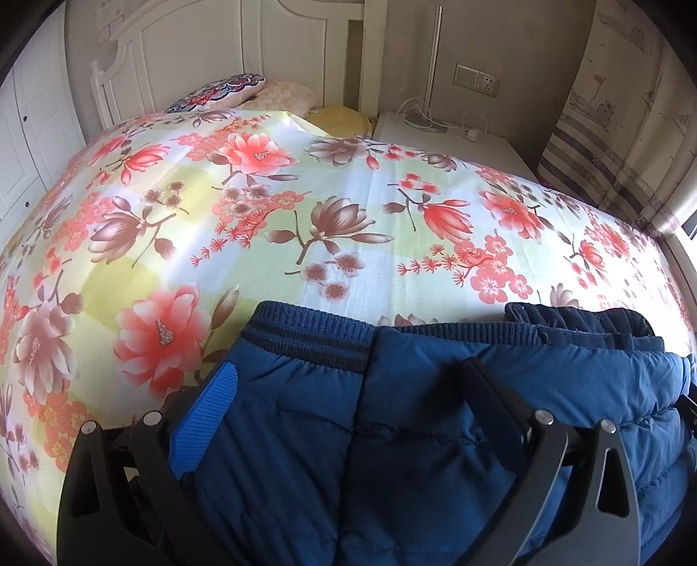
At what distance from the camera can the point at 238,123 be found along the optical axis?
0.863 ft

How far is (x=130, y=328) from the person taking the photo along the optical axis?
5.35 inches

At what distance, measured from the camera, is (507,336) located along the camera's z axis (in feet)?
0.41

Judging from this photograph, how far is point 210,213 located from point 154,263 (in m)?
0.07

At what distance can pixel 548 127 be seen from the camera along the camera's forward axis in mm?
695

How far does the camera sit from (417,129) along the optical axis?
2.360 ft

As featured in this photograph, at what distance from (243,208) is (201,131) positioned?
0.448 ft

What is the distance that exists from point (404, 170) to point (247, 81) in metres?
0.69

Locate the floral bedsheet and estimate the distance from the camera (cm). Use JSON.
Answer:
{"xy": [305, 196], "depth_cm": 23.1}

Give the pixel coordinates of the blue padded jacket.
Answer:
[436,414]

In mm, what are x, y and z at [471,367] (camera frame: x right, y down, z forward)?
(55, 35, 107)

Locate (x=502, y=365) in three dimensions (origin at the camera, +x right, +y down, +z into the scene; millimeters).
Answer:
(79, 40, 116)

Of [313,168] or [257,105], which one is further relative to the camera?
[257,105]

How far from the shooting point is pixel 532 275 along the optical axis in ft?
0.63

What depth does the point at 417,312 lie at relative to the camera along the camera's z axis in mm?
168

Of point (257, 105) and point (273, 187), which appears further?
point (257, 105)

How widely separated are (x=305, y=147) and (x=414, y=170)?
0.13 m

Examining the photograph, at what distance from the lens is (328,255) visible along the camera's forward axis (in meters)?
0.19

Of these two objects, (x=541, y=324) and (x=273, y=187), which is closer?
(x=541, y=324)
